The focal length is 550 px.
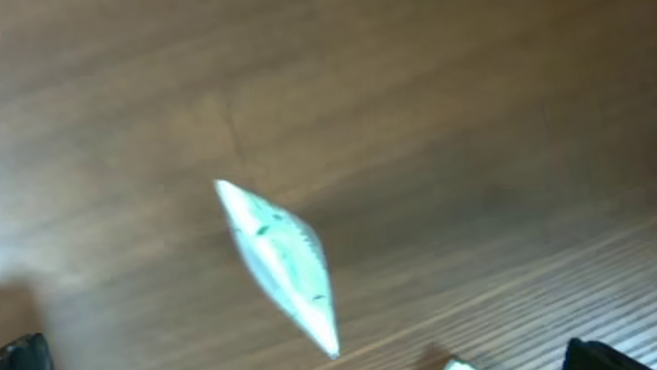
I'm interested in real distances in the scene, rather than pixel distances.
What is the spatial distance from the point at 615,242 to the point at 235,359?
0.299 m

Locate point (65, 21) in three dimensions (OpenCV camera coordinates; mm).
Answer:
(-204, -127, 415)

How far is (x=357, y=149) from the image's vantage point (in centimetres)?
41.8

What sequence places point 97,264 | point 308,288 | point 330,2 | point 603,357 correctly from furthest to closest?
point 330,2, point 97,264, point 308,288, point 603,357

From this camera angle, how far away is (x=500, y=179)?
42.2cm

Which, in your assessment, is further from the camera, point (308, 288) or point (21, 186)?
point (21, 186)

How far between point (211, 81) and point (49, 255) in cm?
17.5

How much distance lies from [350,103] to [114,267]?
214 millimetres

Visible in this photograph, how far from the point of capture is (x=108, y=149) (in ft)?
1.340

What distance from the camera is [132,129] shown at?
41.1 centimetres

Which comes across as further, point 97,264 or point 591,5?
point 591,5

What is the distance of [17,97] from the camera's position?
408mm

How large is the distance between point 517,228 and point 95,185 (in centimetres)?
31.9

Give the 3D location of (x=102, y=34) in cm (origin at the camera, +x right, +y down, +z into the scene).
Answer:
(-17.5, -11.6, 41.6)

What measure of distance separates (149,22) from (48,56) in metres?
0.081

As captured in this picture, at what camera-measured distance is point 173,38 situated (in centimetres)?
41.9

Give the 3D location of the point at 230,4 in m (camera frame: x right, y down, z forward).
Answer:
(-0.077, -0.142, 0.423)

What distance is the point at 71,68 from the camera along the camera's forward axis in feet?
1.352

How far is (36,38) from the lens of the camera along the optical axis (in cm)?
41.3

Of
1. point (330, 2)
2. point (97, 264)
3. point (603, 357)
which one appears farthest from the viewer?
point (330, 2)

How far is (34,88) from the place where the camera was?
16.11 inches

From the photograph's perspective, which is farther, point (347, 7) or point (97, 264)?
point (347, 7)

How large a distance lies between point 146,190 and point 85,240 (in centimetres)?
5.7
